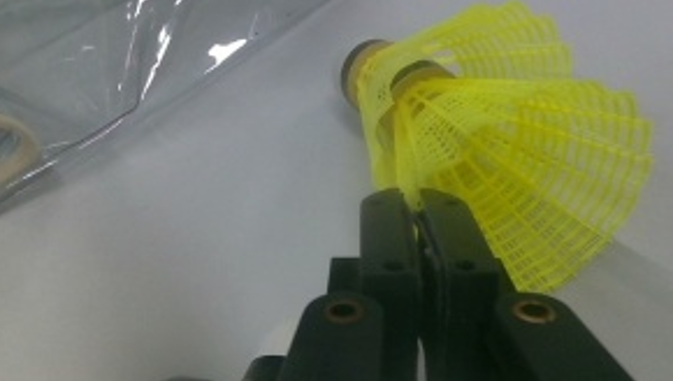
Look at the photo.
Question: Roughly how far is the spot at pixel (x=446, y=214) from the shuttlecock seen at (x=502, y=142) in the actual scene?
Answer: 5.8 centimetres

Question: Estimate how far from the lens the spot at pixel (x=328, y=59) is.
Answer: 21.7 centimetres

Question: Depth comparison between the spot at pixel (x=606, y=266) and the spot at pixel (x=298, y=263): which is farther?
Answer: the spot at pixel (x=298, y=263)

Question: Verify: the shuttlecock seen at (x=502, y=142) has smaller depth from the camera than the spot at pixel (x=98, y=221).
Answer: yes

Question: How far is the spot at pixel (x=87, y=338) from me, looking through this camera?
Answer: 16.6 centimetres

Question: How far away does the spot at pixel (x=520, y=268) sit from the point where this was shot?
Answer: 13.1 centimetres

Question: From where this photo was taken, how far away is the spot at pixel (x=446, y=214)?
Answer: 9.4 centimetres

